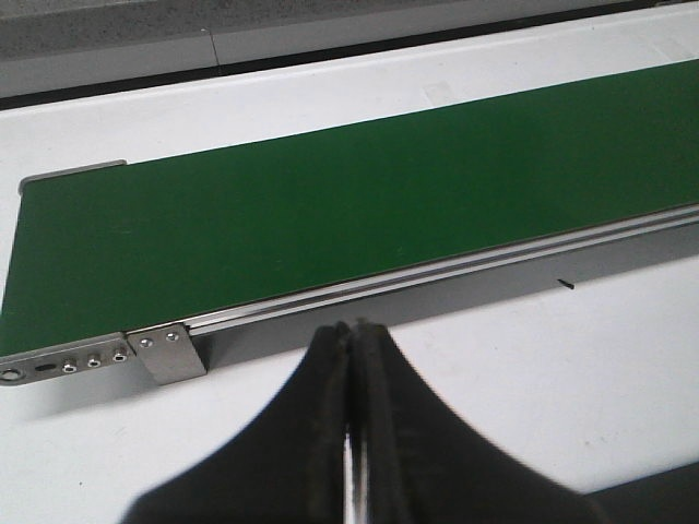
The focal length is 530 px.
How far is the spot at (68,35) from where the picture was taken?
52.5cm
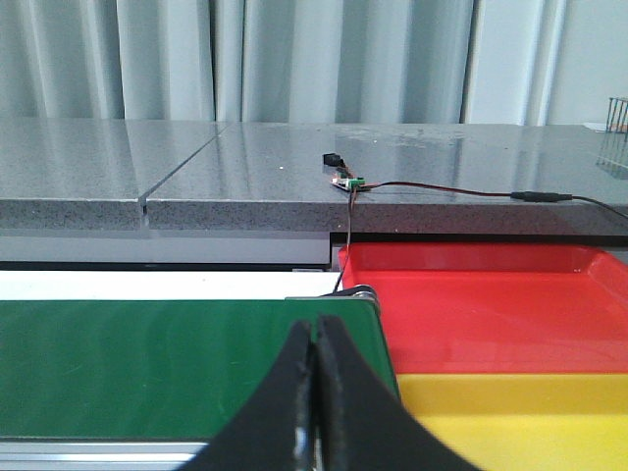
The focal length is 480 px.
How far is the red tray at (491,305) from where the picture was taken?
53.3cm
